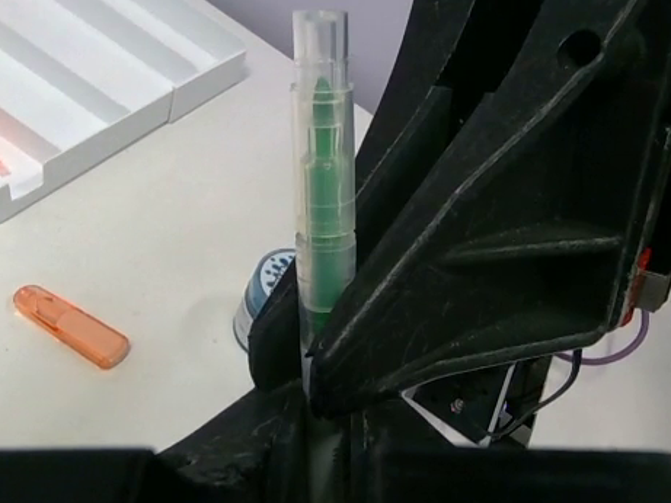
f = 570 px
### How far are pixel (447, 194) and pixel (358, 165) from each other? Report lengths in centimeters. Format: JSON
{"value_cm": 2.3}

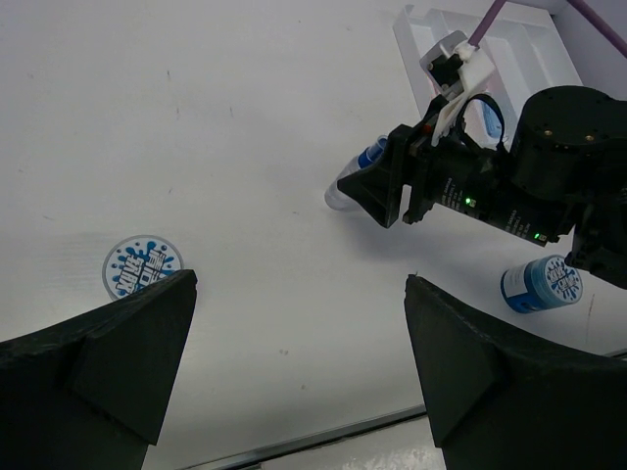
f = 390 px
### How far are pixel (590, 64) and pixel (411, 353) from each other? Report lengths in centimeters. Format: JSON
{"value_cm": 76.7}

